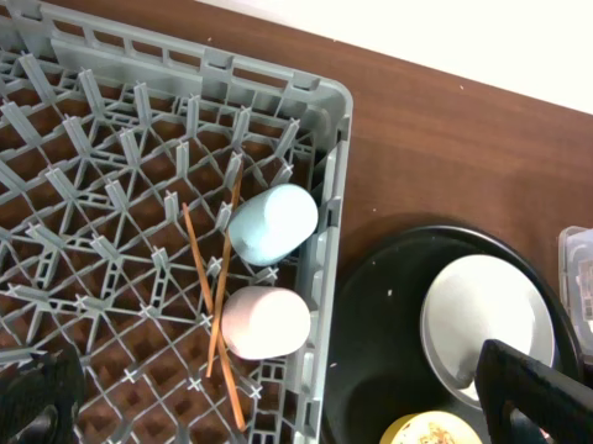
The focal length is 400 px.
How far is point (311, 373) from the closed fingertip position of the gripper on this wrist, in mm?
287

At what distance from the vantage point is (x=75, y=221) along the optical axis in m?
0.416

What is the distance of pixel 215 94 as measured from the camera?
479mm

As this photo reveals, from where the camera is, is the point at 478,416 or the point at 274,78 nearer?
the point at 274,78

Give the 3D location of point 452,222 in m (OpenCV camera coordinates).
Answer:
(0.213, 0.001, 0.555)

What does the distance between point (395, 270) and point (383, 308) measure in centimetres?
5.2

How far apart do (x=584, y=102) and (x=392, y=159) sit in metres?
0.369

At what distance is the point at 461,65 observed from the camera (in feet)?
1.995

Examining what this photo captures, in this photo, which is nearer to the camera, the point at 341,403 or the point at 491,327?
the point at 341,403

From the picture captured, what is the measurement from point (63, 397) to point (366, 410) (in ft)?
1.412

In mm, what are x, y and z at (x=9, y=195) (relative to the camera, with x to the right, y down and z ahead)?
(-296, -27, 400)

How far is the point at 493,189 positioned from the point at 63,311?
1.868 ft

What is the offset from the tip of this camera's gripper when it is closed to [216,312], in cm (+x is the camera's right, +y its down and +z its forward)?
(-7.7, 5.9, 31.2)

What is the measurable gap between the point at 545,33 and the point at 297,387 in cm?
54.5

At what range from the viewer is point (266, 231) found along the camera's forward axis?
378 millimetres

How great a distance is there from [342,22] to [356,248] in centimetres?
31.1

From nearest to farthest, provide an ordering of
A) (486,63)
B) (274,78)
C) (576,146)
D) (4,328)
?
1. (4,328)
2. (274,78)
3. (486,63)
4. (576,146)

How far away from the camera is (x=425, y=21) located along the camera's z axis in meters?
0.536

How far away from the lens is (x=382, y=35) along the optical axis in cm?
56.7

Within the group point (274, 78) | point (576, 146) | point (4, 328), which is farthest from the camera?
point (576, 146)

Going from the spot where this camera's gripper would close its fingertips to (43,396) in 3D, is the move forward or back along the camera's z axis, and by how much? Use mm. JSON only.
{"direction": "back", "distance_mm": 17}

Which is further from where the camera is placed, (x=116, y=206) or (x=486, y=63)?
(x=486, y=63)

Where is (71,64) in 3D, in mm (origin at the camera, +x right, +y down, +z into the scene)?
(-257, -179, 445)

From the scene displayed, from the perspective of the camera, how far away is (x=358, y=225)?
517 millimetres

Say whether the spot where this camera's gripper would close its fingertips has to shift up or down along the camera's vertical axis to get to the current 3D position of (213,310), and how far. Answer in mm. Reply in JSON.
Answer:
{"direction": "down", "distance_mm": 57}

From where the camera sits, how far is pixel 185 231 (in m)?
0.442

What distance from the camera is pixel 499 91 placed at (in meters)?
0.641
